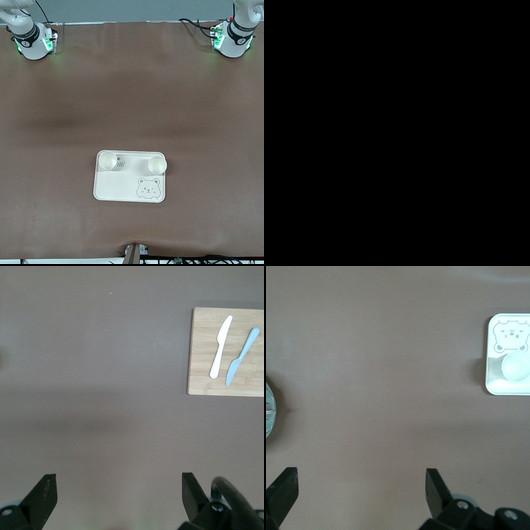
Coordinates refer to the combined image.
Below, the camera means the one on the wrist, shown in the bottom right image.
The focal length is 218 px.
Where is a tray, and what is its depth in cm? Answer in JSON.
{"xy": [507, 387], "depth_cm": 60.1}
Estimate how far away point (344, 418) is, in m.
0.62
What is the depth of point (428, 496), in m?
0.14
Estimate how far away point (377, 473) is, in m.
0.64
